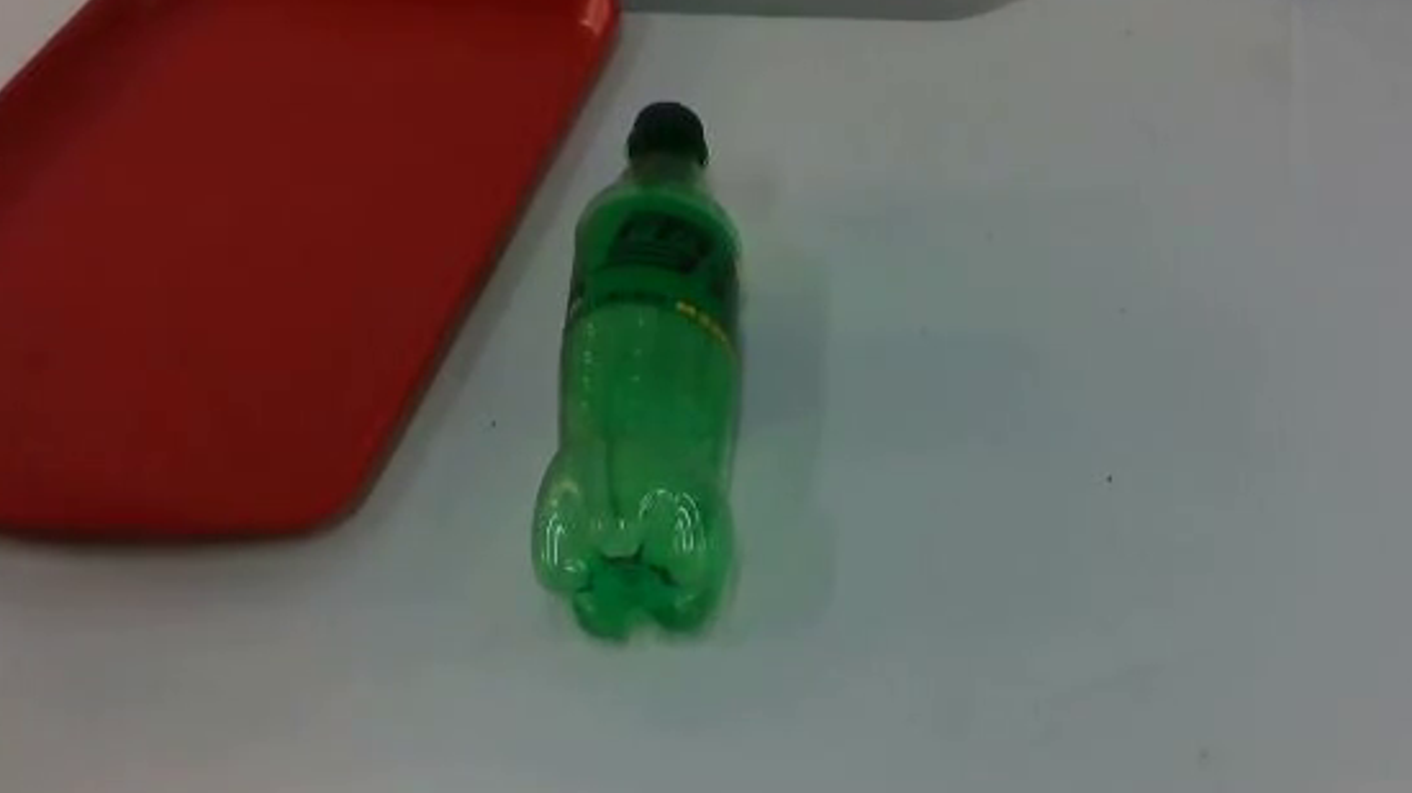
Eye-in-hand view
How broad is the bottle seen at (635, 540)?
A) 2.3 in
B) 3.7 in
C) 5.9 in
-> A
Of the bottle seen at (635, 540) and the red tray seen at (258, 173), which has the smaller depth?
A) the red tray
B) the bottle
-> B
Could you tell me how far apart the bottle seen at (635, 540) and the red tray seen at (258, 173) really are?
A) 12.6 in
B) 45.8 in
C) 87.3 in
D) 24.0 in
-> A
